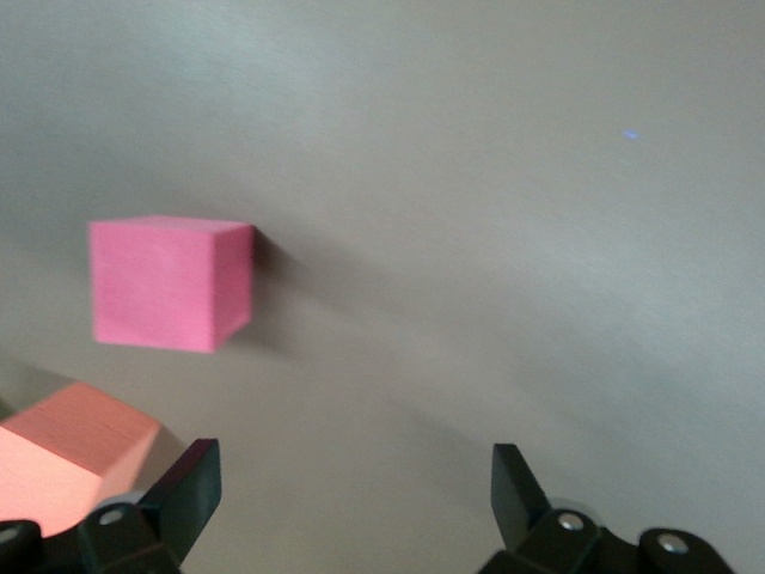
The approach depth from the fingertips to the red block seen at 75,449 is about 0.085 m.
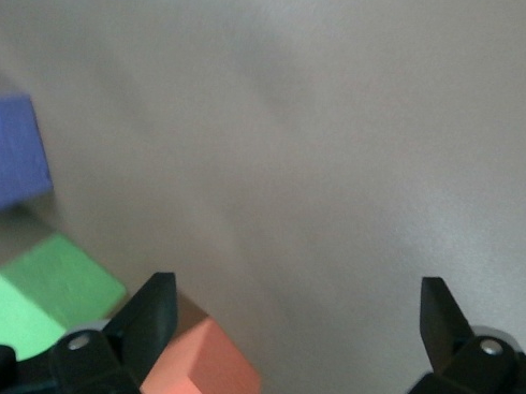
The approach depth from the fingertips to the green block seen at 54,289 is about 0.075 m.
